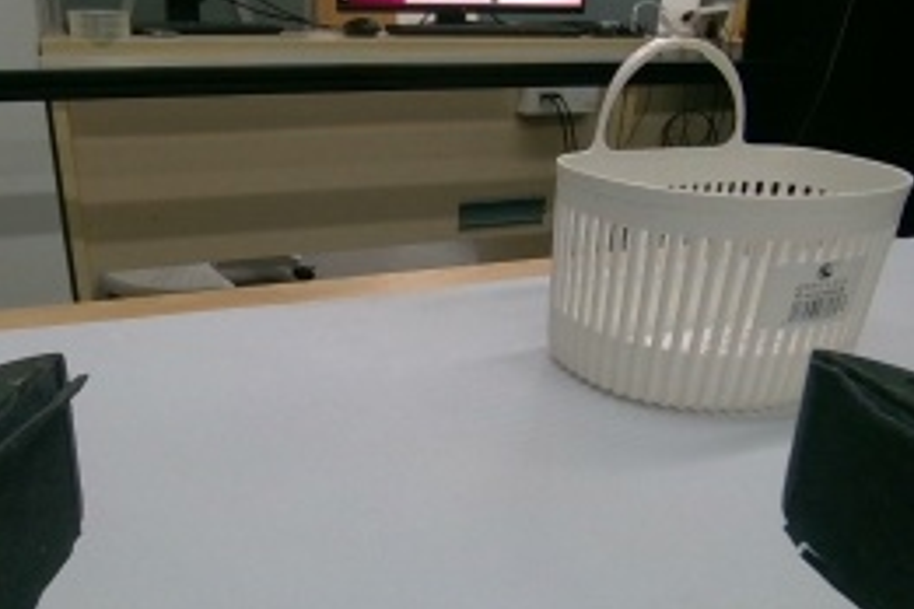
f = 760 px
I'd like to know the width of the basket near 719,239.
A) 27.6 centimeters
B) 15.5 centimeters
B) 15.5 centimeters
